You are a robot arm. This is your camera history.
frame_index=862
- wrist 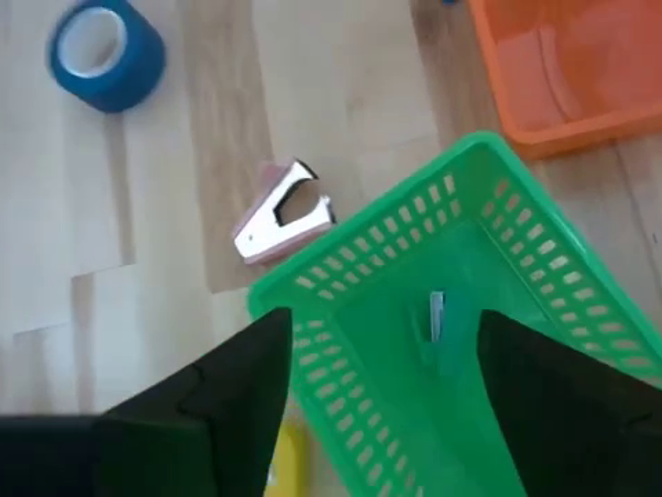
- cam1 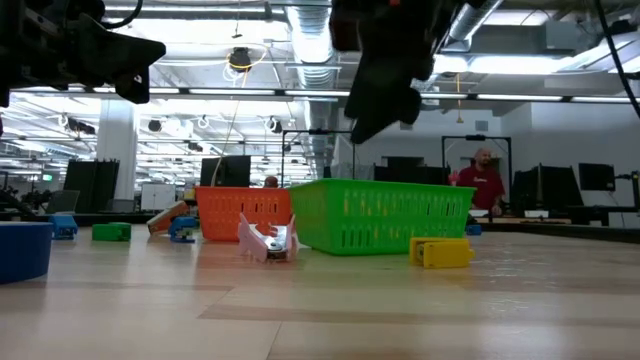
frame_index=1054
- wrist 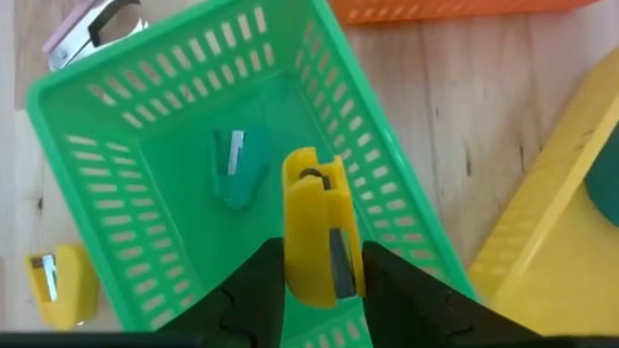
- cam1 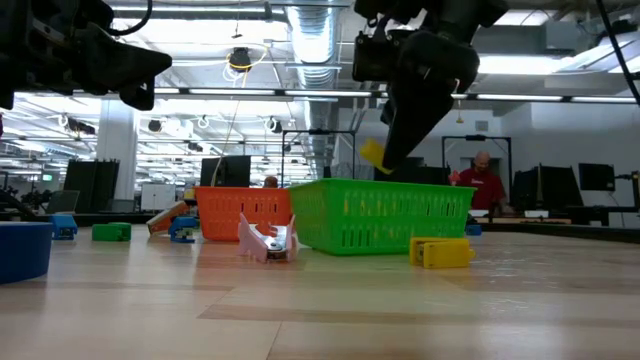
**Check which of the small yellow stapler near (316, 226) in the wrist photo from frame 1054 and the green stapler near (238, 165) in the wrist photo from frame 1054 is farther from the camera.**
the green stapler

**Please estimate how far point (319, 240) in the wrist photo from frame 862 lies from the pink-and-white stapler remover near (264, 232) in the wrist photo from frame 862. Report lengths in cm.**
6.2 centimetres

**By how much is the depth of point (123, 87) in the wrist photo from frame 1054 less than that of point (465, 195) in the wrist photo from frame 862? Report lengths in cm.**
3.9 centimetres

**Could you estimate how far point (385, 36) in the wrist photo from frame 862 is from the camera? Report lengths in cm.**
23.7 centimetres

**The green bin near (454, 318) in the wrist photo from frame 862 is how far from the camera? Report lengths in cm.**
20.4 centimetres

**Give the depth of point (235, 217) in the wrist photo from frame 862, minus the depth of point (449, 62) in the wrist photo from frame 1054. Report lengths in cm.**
4.5 centimetres

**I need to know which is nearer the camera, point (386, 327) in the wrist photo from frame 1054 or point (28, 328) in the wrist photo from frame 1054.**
point (386, 327) in the wrist photo from frame 1054

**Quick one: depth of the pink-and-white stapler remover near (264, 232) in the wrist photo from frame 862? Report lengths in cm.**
22.4 centimetres

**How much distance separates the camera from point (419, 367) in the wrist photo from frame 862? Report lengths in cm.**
20.5 centimetres

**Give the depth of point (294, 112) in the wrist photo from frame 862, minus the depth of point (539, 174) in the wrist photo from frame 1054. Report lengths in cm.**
7.0 centimetres

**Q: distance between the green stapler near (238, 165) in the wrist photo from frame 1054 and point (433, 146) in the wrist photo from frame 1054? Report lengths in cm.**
9.5 centimetres

